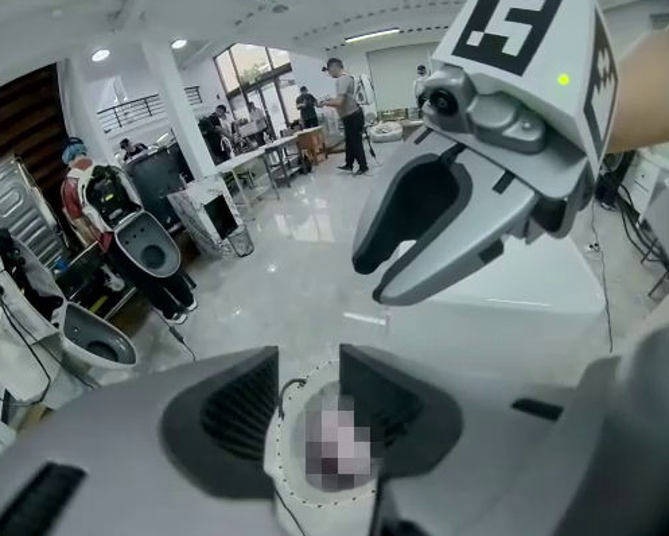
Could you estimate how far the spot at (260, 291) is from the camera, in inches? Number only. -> 59.8
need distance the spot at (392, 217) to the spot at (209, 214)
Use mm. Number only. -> 2102
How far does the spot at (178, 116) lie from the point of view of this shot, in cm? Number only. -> 144.0
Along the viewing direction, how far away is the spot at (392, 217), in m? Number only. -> 0.144
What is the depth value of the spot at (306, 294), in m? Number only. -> 1.436
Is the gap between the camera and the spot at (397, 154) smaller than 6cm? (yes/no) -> no
